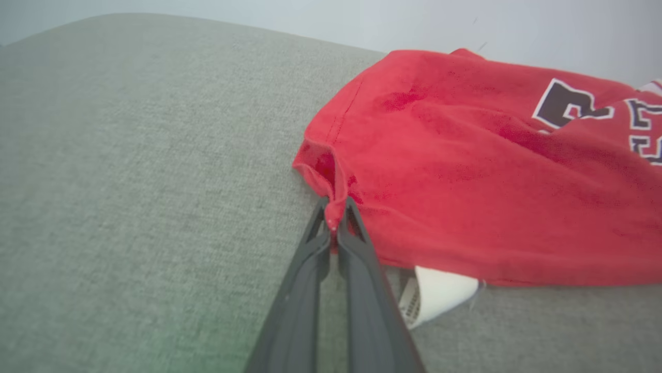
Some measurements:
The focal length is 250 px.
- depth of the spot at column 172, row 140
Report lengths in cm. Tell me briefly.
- The spot at column 172, row 140 is at a depth of 13.8cm.
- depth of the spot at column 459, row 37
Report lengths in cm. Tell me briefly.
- The spot at column 459, row 37 is at a depth of 43.9cm.
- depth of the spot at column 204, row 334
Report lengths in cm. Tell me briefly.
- The spot at column 204, row 334 is at a depth of 8.8cm.
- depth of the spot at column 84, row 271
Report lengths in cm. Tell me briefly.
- The spot at column 84, row 271 is at a depth of 9.4cm.
